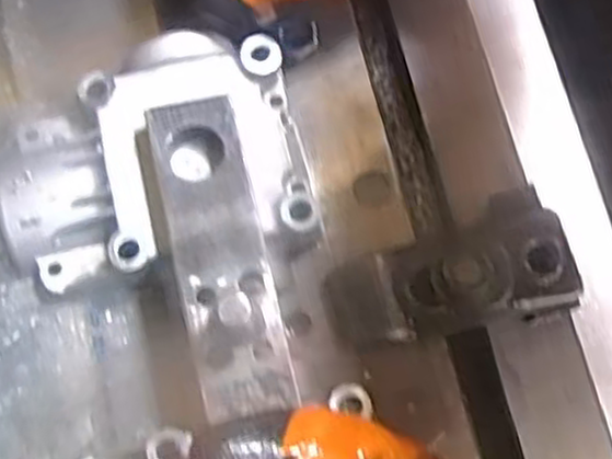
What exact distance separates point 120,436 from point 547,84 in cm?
39.3

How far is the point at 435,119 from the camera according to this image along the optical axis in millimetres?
456

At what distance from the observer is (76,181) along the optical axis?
39.1cm

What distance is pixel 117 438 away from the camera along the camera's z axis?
1.266 ft

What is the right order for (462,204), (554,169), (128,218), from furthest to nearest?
(554,169) > (462,204) > (128,218)

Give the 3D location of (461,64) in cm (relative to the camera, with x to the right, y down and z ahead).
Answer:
(8.9, -9.4, 47.1)

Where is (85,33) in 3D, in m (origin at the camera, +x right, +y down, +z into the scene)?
(-0.128, -0.114, 0.469)

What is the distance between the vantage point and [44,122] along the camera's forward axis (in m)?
0.413

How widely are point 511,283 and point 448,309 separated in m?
0.034

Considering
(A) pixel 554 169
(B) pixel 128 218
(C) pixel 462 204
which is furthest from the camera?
(A) pixel 554 169

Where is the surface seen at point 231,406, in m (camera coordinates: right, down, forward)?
(-0.030, 0.071, 0.330)

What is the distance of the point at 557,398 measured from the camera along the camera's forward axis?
43.2 centimetres

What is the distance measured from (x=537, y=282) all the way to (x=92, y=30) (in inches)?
11.13

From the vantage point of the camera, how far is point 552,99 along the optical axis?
599 millimetres

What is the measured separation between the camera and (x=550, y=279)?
41.0 centimetres

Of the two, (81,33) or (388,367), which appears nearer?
(388,367)

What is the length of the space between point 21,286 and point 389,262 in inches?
7.22

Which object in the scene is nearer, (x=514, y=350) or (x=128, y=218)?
(x=128, y=218)

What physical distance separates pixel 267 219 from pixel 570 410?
19.0 cm

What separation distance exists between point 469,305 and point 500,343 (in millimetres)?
39

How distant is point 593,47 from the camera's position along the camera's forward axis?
80.3 cm

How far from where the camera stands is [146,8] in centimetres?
47.1

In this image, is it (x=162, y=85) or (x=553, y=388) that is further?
(x=553, y=388)
